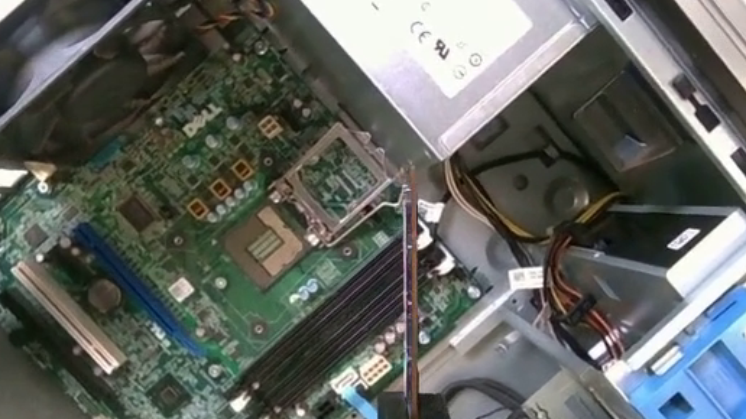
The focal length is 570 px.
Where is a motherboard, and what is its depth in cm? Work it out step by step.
Position in the image: (203, 282)
Edge pixels: (77, 404), (373, 147)
Apparent size = √((373 - 77)² + (404 - 147)²) = 392 px
True size ≈ 24.9 cm
Distance from the camera = focal length · true size / apparent size = 570 · 24.9 / 392 = 36.2 cm
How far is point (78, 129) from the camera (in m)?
0.267
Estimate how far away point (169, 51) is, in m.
0.268
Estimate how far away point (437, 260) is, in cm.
34.7
